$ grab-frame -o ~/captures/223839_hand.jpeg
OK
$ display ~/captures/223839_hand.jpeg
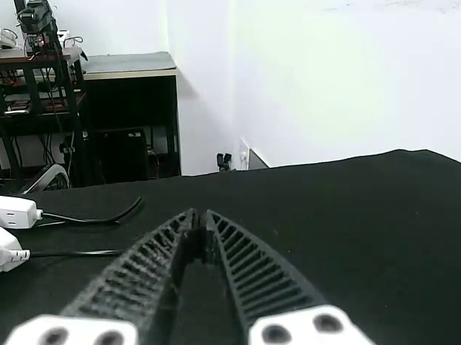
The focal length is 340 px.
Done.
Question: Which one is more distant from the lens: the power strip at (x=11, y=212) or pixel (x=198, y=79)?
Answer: pixel (x=198, y=79)

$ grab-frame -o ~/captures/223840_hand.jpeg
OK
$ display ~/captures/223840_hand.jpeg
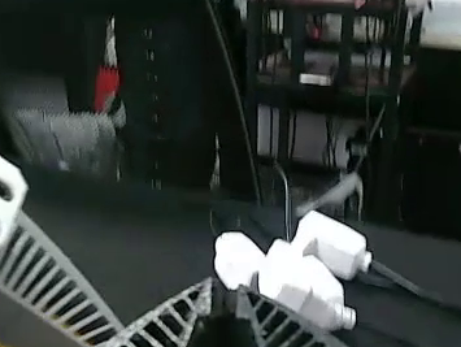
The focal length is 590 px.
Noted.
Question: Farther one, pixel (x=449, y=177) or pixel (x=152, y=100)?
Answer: pixel (x=449, y=177)

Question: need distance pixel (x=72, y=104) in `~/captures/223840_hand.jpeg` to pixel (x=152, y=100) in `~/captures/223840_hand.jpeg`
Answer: approximately 9.7 cm

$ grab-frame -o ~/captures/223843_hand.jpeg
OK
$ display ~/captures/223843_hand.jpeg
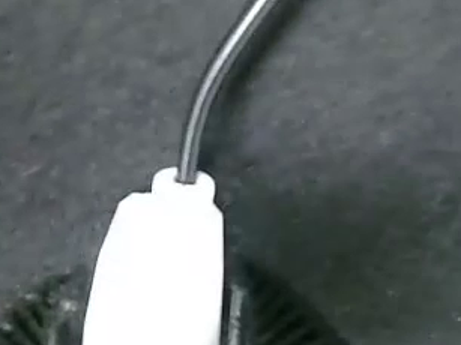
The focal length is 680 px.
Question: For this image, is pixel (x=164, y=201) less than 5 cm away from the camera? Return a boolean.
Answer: false

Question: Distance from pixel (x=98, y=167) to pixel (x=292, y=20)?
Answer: approximately 4.2 cm

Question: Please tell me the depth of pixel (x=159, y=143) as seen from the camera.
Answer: approximately 11.9 cm

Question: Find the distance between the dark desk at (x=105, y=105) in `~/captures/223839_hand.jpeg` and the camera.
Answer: approximately 139.0 cm

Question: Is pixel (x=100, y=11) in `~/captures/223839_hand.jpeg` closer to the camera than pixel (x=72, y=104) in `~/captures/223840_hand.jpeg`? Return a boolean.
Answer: false

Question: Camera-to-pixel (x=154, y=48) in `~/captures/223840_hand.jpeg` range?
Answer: approximately 59.2 cm

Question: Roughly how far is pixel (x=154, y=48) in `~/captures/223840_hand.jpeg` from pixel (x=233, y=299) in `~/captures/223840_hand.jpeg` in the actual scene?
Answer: approximately 50.0 cm

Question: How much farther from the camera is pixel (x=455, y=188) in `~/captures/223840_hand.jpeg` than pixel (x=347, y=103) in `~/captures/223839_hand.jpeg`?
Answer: 70.4 cm

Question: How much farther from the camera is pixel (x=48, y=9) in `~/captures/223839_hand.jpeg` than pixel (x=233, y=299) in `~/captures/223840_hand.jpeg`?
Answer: 85.7 cm

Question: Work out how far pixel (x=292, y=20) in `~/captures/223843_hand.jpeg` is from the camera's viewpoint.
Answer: approximately 11.1 cm

